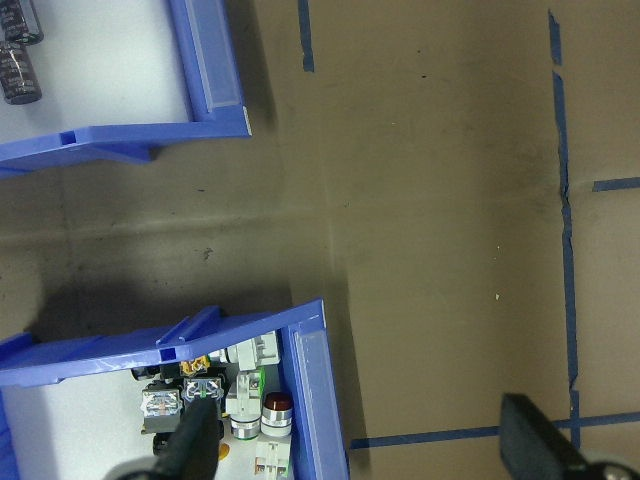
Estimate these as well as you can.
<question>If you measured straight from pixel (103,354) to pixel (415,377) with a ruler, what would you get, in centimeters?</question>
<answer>Roughly 29.3 centimeters.</answer>
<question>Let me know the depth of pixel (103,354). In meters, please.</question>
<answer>Roughly 0.324 meters from the viewpoint.</answer>
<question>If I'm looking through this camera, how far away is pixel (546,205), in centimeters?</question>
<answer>Looks like 45.7 centimeters.</answer>
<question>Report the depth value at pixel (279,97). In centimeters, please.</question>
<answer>Depth: 44.5 centimeters.</answer>
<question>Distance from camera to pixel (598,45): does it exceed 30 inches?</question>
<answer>No.</answer>
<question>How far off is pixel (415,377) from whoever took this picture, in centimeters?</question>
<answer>I'd estimate 47.0 centimeters.</answer>
